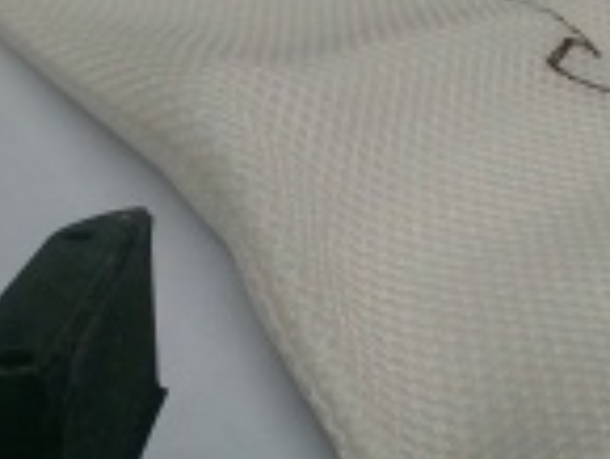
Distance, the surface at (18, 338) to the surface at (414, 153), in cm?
16.9 cm
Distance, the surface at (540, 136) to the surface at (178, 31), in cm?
11.0 cm
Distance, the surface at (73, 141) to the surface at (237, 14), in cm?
7.1 cm
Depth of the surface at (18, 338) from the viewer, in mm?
74 mm
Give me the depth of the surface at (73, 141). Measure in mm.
237 mm
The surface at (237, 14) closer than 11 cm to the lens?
No
